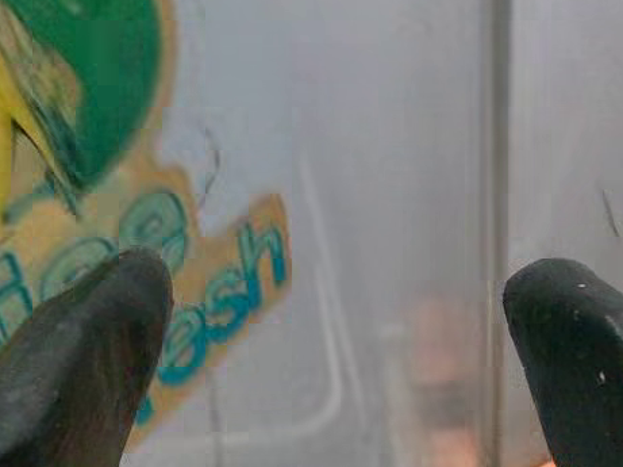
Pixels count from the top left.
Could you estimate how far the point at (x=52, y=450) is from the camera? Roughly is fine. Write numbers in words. Sixty millimetres
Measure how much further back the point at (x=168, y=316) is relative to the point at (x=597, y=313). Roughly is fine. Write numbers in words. Twenty-one millimetres
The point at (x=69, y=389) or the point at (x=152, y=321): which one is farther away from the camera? The point at (x=152, y=321)
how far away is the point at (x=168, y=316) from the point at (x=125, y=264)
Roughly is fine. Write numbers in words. Fourteen millimetres
